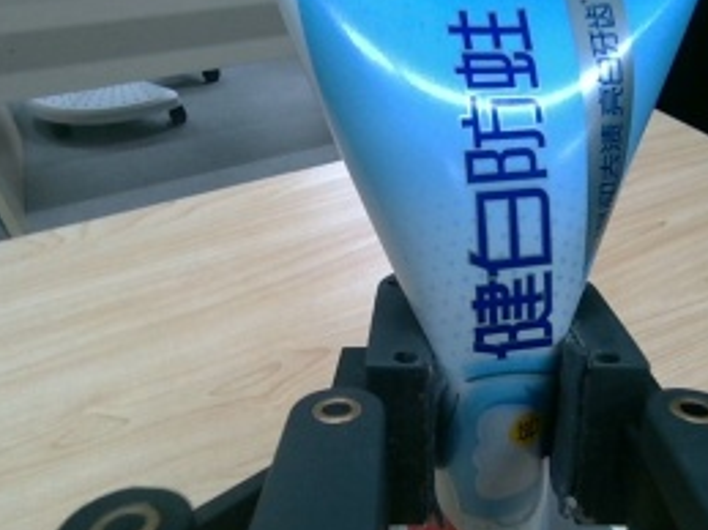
1. How far away from the viewer does the glossy blue plastic toothpaste tube at (498, 189) sit?
(A) 41 millimeters
(B) 75 millimeters
(C) 135 millimeters
(D) 23 millimeters
(B) 75 millimeters
2. Which is nearest the camera out of the spot at pixel (64, 75) and the spot at pixel (507, 504)?
(A) the spot at pixel (64, 75)
(B) the spot at pixel (507, 504)
(B) the spot at pixel (507, 504)
3. Measure the straight-line distance from the glossy blue plastic toothpaste tube at (498, 189) to the spot at pixel (255, 25).
(A) 729 millimeters
(B) 1488 millimeters
(C) 3035 millimeters
(D) 6190 millimeters
(B) 1488 millimeters
4. i need the depth for the spot at pixel (425, 154)
(A) 75 millimeters
(B) 36 millimeters
(A) 75 millimeters
5. Which one is more distant from the lens: the spot at pixel (255, 25) or the spot at pixel (567, 405)?
(A) the spot at pixel (255, 25)
(B) the spot at pixel (567, 405)
(A) the spot at pixel (255, 25)
6. What distance is the spot at pixel (113, 173) from the camera at?
(A) 1754 millimeters
(B) 1152 millimeters
(A) 1754 millimeters
7. Depth estimate for the spot at pixel (504, 94), please.
(A) 73 millimeters
(B) 40 millimeters
(C) 22 millimeters
(A) 73 millimeters
8. How distant is the spot at pixel (113, 173) from the spot at pixel (425, 154)?
(A) 1009 millimeters
(B) 1826 millimeters
(C) 3302 millimeters
(D) 5974 millimeters
(B) 1826 millimeters
